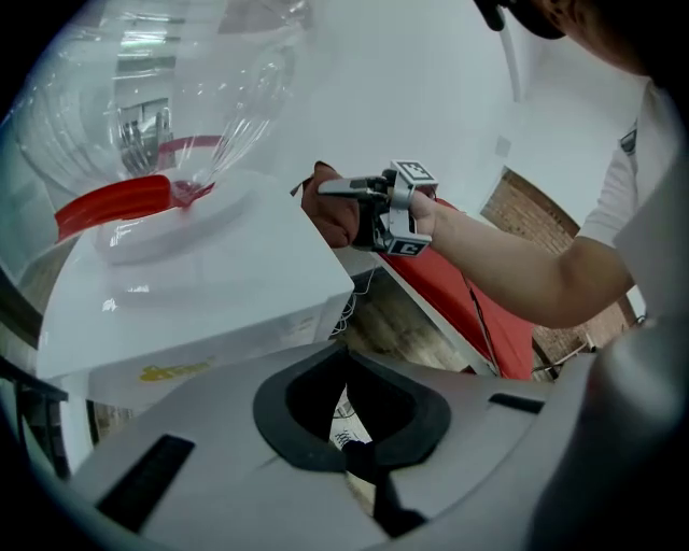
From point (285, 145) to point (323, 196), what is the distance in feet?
1.002

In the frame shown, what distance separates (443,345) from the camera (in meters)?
1.087

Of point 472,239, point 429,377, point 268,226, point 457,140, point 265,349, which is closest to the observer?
point 429,377

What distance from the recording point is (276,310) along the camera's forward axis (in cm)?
9.4

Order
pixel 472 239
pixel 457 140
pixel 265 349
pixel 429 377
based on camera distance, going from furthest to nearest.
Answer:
pixel 457 140 → pixel 472 239 → pixel 265 349 → pixel 429 377

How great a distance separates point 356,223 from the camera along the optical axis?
240 millimetres

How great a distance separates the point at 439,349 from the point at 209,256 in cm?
140.2

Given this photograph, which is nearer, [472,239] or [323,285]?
[323,285]

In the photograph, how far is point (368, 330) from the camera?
102.4 cm

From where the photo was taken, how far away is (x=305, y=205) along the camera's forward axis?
24.3 centimetres

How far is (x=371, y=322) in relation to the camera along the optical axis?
1072 millimetres

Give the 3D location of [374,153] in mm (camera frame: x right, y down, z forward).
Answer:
(115, -464, 544)

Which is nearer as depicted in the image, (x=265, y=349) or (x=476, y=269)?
(x=265, y=349)

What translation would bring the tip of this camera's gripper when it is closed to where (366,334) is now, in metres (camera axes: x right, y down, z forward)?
(0.135, 0.349, 0.895)

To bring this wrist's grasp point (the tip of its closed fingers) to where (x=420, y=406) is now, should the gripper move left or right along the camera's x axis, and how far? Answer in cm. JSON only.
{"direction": "right", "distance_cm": 2.0}

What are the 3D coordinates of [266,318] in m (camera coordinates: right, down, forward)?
(-0.046, 0.027, 0.089)

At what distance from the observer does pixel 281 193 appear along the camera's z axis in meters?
0.200

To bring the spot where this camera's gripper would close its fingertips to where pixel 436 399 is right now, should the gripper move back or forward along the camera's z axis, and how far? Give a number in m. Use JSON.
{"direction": "back", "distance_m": 0.062}

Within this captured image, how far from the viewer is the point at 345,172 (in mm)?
548

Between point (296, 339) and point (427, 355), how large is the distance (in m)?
1.202

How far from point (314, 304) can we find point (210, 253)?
8.6 cm

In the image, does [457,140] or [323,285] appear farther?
[457,140]

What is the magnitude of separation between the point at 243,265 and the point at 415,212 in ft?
0.751

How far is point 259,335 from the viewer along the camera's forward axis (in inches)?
3.76

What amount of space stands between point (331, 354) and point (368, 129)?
0.670 m

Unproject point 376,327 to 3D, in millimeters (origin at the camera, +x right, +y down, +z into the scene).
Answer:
(215, 377, 1055)

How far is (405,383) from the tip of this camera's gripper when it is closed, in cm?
5.2
